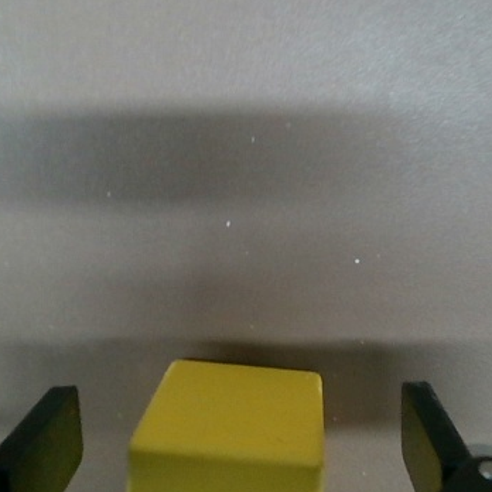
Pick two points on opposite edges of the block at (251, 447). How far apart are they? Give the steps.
True size ~ 4.8 cm
Opposite edges: (130, 447), (323, 447)
Apparent size = 323 - 130 = 193 px
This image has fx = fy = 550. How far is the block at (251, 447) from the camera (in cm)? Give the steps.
Distance from the camera = focal length * true size / apparent size = 550 * 4.8 / 193 = 13.7 cm
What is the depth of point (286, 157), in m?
0.168
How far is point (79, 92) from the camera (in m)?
0.170
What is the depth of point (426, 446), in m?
0.126
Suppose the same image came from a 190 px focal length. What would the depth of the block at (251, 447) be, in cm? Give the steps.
Distance from the camera = focal length * true size / apparent size = 190 * 4.8 / 193 = 4.7 cm
